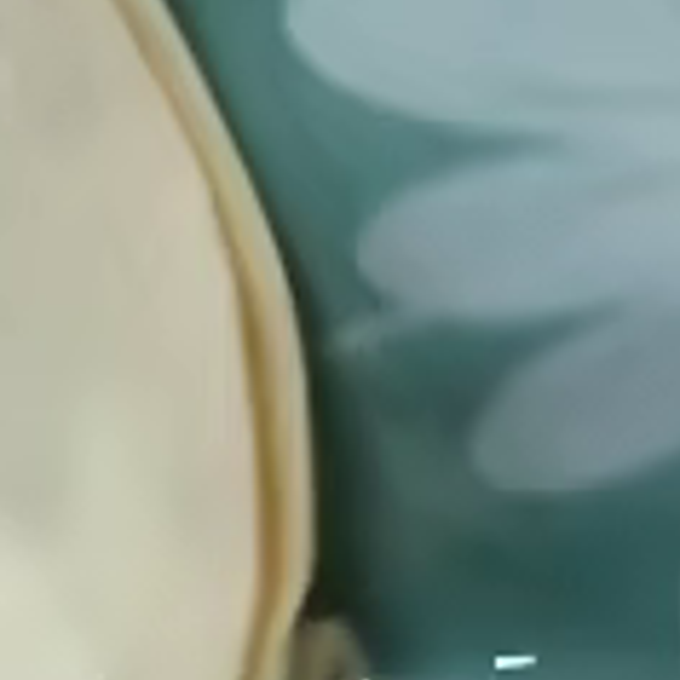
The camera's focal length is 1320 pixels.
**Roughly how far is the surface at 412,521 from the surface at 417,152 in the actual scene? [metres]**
~0.045 metres

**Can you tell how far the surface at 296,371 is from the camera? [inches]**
~5.8 inches

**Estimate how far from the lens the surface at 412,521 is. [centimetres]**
~15.3 centimetres

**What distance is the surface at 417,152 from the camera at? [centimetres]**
~13.1 centimetres

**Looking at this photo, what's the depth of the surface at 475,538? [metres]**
~0.152 metres

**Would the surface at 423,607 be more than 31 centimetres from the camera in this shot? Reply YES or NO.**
NO

